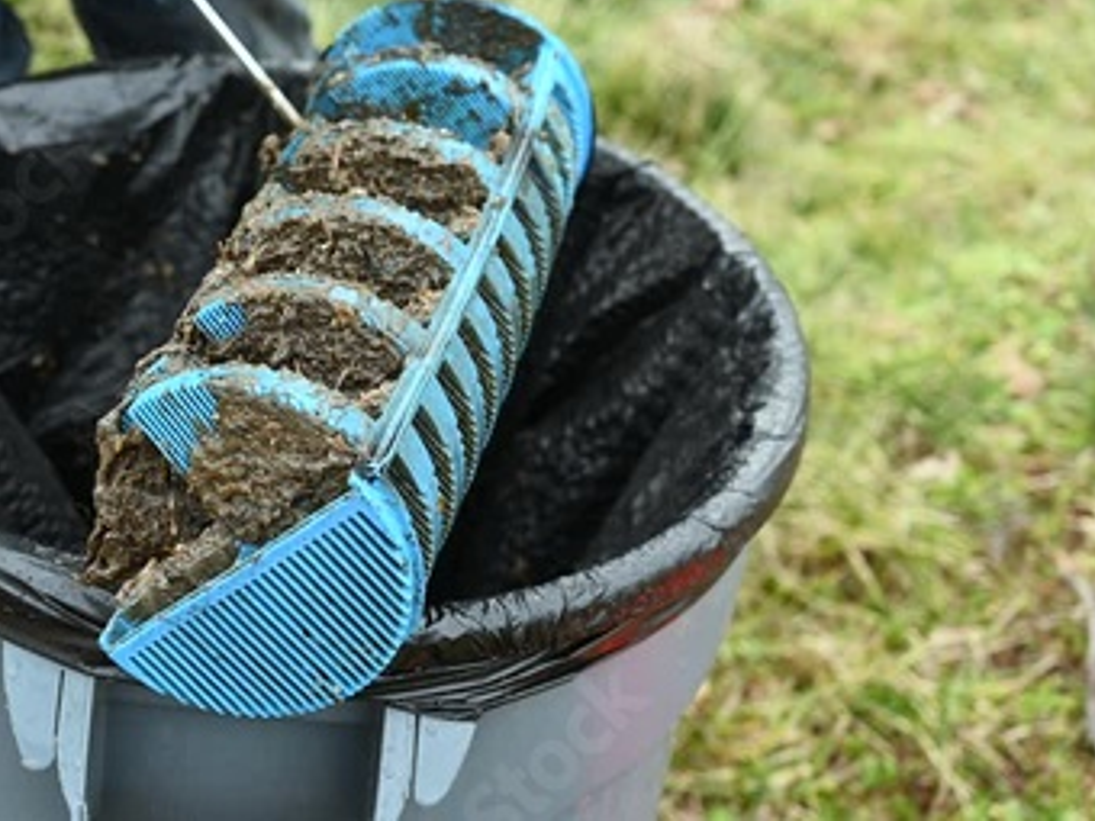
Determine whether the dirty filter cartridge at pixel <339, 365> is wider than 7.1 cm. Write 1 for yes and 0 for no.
1
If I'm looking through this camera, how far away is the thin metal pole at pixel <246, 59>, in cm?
Around 140.9 cm.
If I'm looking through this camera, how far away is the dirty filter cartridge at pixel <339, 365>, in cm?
118.3 cm.
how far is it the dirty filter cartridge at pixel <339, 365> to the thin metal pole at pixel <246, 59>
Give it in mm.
Around 283 mm.
